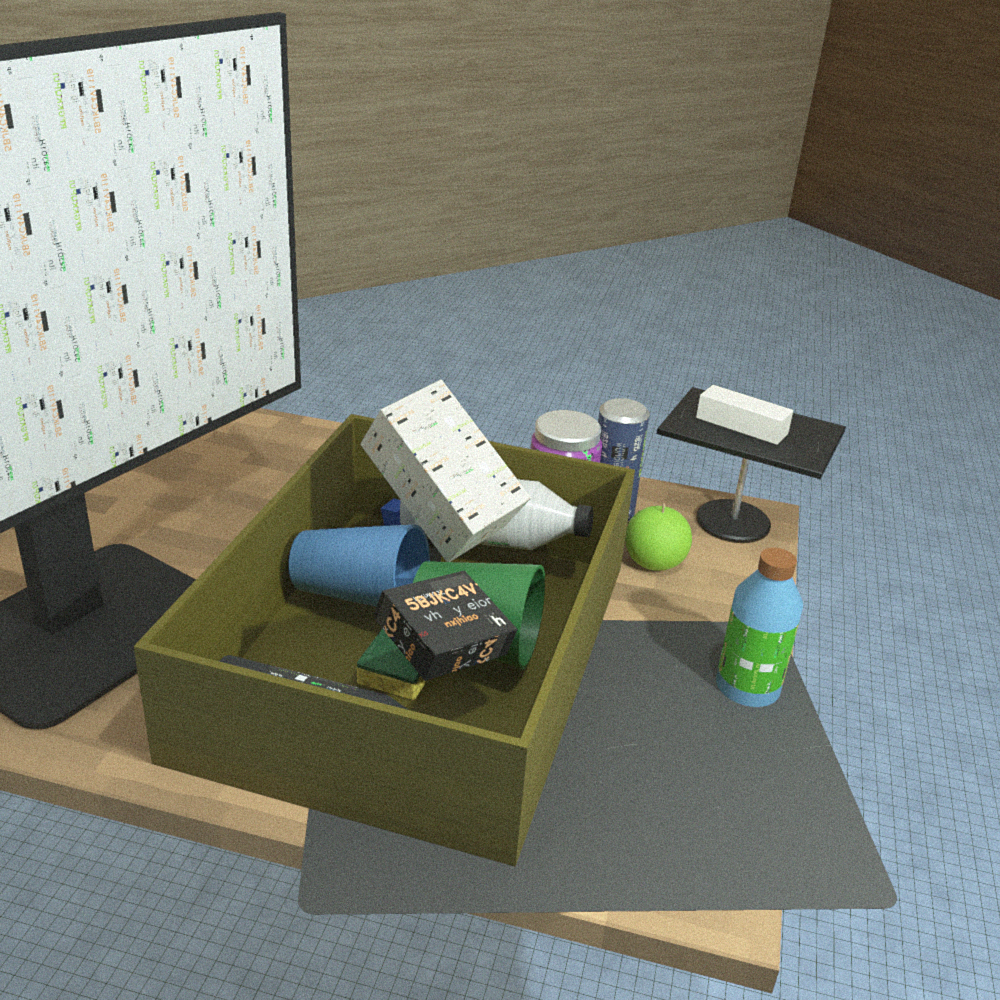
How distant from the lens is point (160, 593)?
1022mm

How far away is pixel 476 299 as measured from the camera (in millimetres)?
3533

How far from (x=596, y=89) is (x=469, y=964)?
3.040 meters

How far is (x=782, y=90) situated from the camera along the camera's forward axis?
4.175m

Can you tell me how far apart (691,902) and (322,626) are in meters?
0.419

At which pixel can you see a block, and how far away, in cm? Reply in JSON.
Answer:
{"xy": [744, 414], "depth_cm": 111.7}

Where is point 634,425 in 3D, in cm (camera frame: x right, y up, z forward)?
(14.0, 7.7, 112.0)

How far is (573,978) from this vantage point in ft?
4.788

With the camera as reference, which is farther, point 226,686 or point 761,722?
point 761,722

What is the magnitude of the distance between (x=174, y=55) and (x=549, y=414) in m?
0.494

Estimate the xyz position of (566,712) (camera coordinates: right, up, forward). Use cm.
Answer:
(5.6, -17.9, 90.6)

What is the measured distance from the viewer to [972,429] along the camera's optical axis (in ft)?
9.654

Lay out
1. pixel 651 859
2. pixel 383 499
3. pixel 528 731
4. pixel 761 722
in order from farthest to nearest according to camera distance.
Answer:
1. pixel 383 499
2. pixel 761 722
3. pixel 651 859
4. pixel 528 731

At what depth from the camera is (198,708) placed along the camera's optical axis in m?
0.803

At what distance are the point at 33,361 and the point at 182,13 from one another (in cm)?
237.8

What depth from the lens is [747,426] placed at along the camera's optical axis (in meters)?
1.121

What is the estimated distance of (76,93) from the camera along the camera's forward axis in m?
0.789

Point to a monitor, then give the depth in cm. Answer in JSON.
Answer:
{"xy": [129, 312], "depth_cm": 89.8}

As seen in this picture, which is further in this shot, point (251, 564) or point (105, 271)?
point (251, 564)
